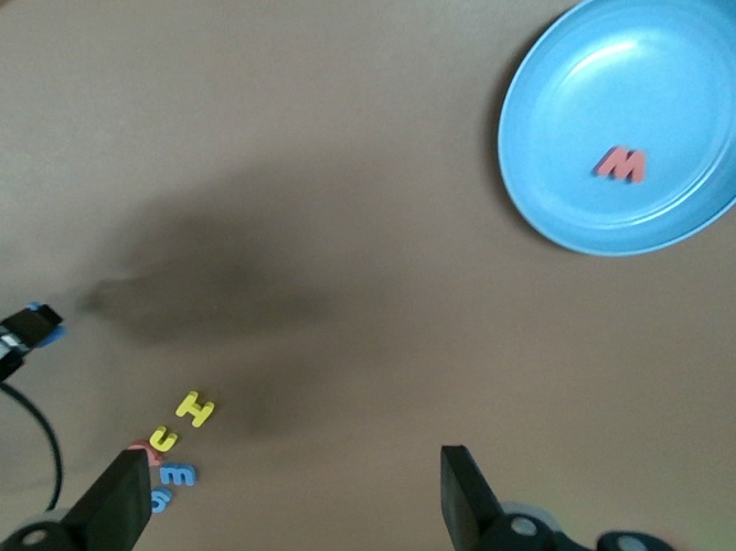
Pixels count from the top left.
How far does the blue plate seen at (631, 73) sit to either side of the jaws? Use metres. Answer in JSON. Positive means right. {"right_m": 0.237}
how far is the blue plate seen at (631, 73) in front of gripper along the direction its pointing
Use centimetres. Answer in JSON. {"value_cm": 22.0}
